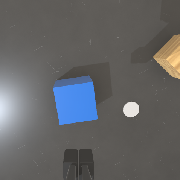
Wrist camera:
For the gripper to line up with the cube seen at x=75, y=100, what vertical move in the end effector's frame is needed? Answer in a sentence.
From the hand camera's perspective, the cube seen at x=75, y=100 is offset from the gripper centerline by 1.7 cm up.
what's the side-to-side gap from the fingers to the coin seen at x=131, y=109
Answer in a sentence.
The lateral move that lines the hand up with the coin seen at x=131, y=109 is 8.3 cm right.
what's the forward distance to the coin seen at x=131, y=109 from the fingertips along the tool axis
Answer in a sentence.
Projected onto the approach axis, the distance from the fingertips to the coin seen at x=131, y=109 comes to 15.5 cm.
How far left or right should I steer the arm to line up with the cube seen at x=75, y=100? Answer in a sentence.
To be in line with the cube seen at x=75, y=100, the fingertips should slide 0.3 cm left.
Please report the distance between the lens and the cube seen at x=75, y=100. Answer in a sentence.
The camera depth at the cube seen at x=75, y=100 is 24.0 cm.
